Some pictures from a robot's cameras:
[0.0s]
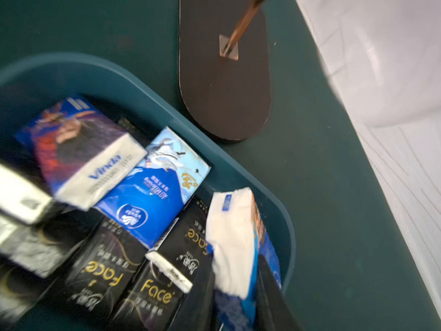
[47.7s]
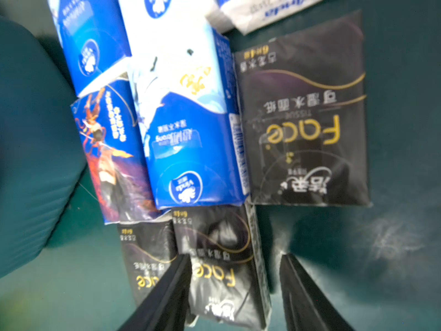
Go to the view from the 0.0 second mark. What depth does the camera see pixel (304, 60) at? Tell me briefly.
Approximately 0.319 metres.
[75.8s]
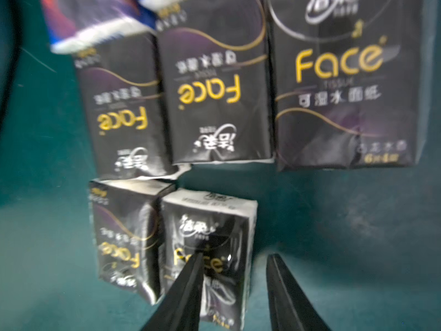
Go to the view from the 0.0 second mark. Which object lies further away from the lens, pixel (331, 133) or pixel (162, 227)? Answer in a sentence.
Pixel (331, 133) is the farther one.
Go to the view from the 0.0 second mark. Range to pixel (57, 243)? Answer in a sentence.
That's 0.120 metres.
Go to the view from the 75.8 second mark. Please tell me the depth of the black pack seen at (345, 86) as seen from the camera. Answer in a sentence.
I'd say 0.062 metres.
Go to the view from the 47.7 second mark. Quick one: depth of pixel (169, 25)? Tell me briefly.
0.082 metres, roughly.
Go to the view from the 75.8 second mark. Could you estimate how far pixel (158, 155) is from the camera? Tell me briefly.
Approximately 0.090 metres.
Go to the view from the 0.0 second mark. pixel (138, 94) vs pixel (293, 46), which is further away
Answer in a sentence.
Pixel (293, 46) lies farther out.
